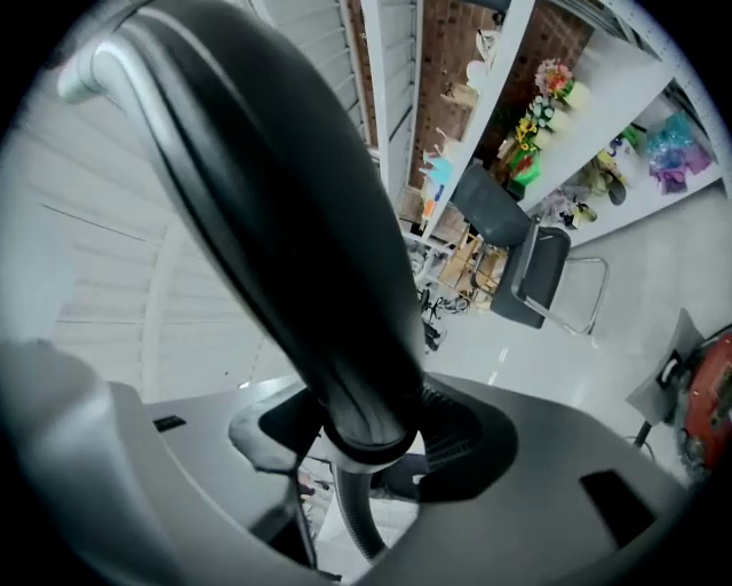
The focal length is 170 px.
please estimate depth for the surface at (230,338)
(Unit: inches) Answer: 84.1 inches
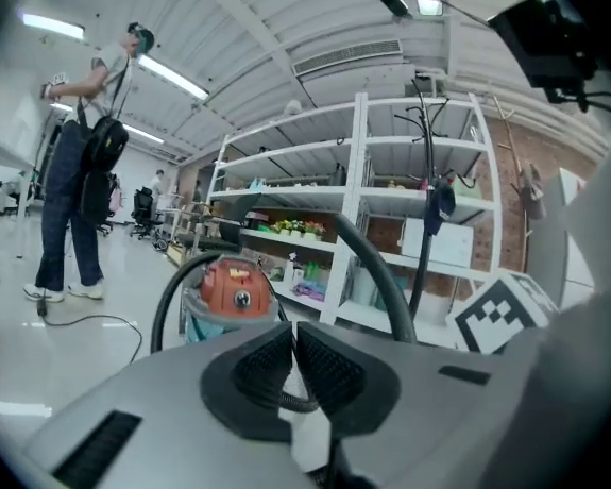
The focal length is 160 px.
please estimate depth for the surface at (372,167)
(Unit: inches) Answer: 57.9 inches
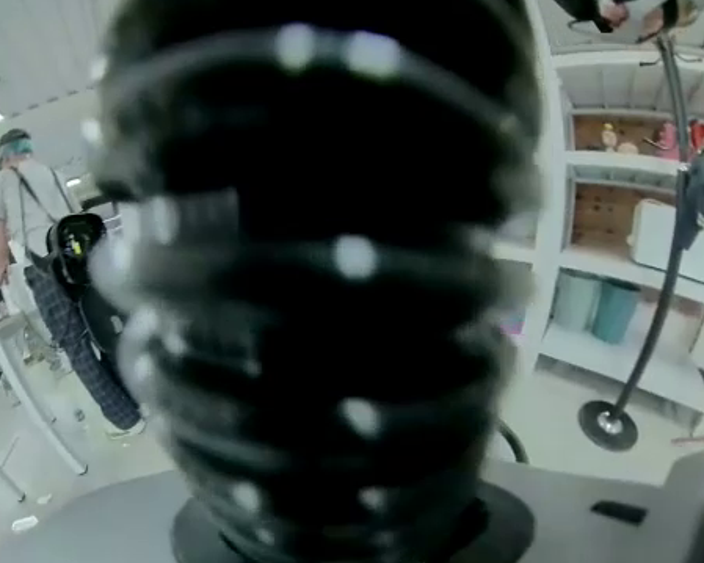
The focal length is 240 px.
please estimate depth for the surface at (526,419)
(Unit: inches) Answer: 29.2 inches
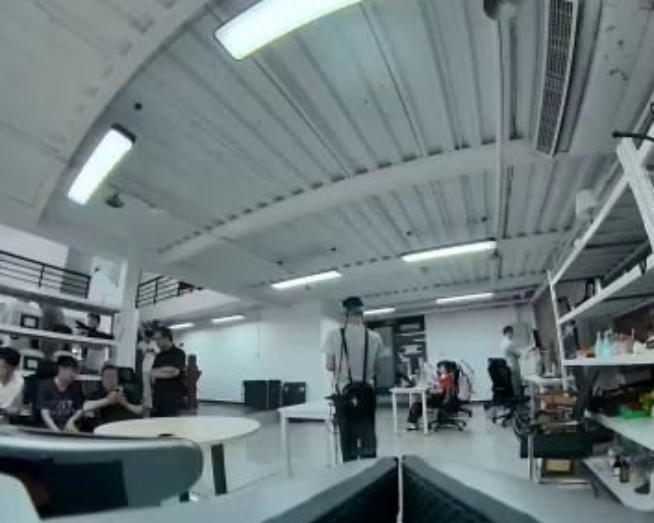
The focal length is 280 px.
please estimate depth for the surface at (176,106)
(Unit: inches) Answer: 82.8 inches
